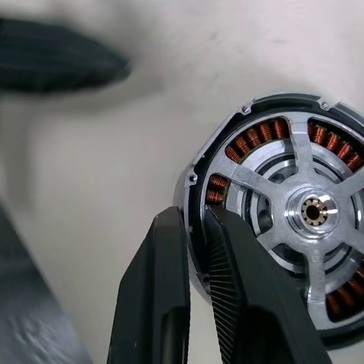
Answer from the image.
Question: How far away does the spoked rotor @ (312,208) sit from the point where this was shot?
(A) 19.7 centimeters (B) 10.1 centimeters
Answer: B

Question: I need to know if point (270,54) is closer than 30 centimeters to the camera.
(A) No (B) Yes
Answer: B

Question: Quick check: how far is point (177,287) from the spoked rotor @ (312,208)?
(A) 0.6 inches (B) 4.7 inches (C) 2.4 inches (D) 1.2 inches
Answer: C

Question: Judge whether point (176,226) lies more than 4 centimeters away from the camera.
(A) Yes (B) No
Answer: A

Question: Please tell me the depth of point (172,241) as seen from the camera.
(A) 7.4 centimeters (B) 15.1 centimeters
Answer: A

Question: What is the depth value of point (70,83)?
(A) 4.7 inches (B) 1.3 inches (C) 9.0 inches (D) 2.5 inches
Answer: A

